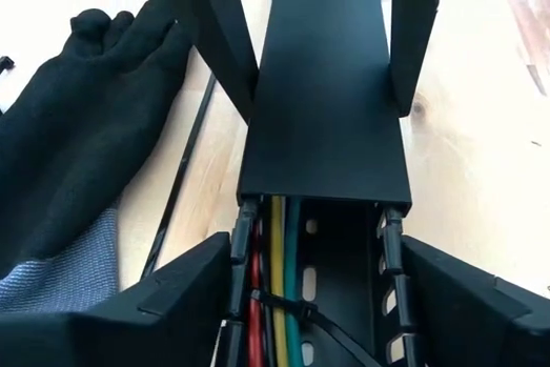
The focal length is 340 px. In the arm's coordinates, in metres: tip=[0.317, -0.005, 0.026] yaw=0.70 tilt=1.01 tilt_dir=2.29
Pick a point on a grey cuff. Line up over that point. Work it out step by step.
Grey cuff: at (61, 276)
Going straight down, the gripper lands at: (314, 276)
Error right in the picture ≈ -0.097 m
Error up in the picture ≈ 0.002 m
Picture right, in the arm's axes = (cos(yaw), sin(yaw)) = (cos(0.70), sin(0.70)) = (0.765, 0.644)
Picture up, in the arm's axes = (-sin(yaw), cos(yaw)) = (-0.644, 0.765)
Move = error right · picture right + error up · picture up = -0.097 · (0.765, 0.644) + 0.002 · (-0.644, 0.765) = (-0.075, -0.061) m
Goal = tip + move = (0.317, -0.005) + (-0.075, -0.061) = (0.242, -0.066) m
Distance to move = √((-0.075)² + (-0.061)²) = 0.097 m
Lined up before the move (within 0.02 m)? 0.097 ≥ 0.02, so no
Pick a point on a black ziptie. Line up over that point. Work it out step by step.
Black ziptie: at (298, 311)
Going straight down, the gripper lands at: (314, 276)
Error right in the picture ≈ -0.006 m
Error up in the picture ≈ -0.015 m
Picture right, in the arm's axes = (cos(yaw), sin(yaw)) = (cos(0.70), sin(0.70)) = (0.765, 0.644)
Picture up, in the arm's axes = (-sin(yaw), cos(yaw)) = (-0.644, 0.765)
Move = error right · picture right + error up · picture up = -0.006 · (0.765, 0.644) + (-0.015) · (-0.644, 0.765) = (0.005, -0.015) m
Goal = tip + move = (0.317, -0.005) + (0.005, -0.015) = (0.322, -0.020) m
Distance to move = √(0.005² + (-0.015)²) = 0.016 m
Lined up before the move (within 0.02 m)? 0.016 < 0.02, so yes
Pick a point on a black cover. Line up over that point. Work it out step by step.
Black cover: at (324, 105)
Going straight down, the gripper lands at: (314, 276)
Error right in the picture ≈ 0.004 m
Error up in the picture ≈ 0.042 m
Picture right, in the arm's axes = (cos(yaw), sin(yaw)) = (cos(0.70), sin(0.70)) = (0.765, 0.644)
Picture up, in the arm's axes = (-sin(yaw), cos(yaw)) = (-0.644, 0.765)
Move = error right · picture right + error up · picture up = 0.004 · (0.765, 0.644) + 0.042 · (-0.644, 0.765) = (-0.024, 0.035) m
Goal = tip + move = (0.317, -0.005) + (-0.024, 0.035) = (0.293, 0.030) m
Distance to move = √((-0.024)² + 0.035²) = 0.042 m
Lined up before the move (within 0.02 m)? 0.042 ≥ 0.02, so no
